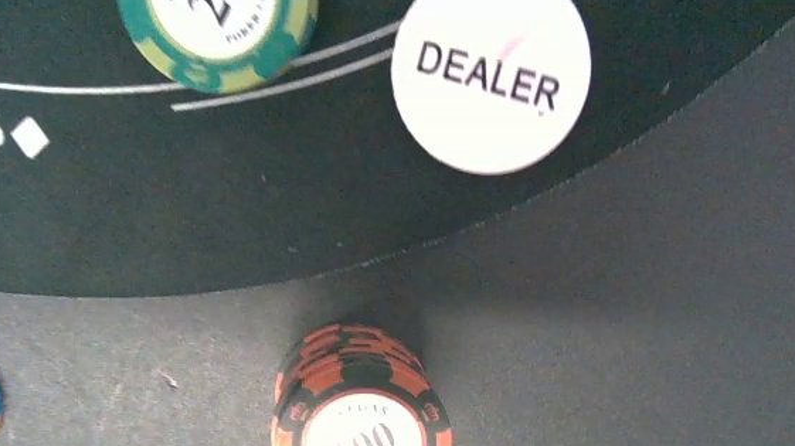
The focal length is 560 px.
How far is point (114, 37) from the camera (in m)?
0.128
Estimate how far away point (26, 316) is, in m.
0.145
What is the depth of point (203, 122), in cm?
13.4
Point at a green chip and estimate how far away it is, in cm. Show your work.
Pixel: (223, 21)
Edges: (123, 22), (315, 22)
Size in pixels = 315 - 123 = 192 px
True size ≈ 4.0 cm
Distance from the camera = focal length * true size / size in pixels = 560 * 4.0 / 192 = 11.7 cm
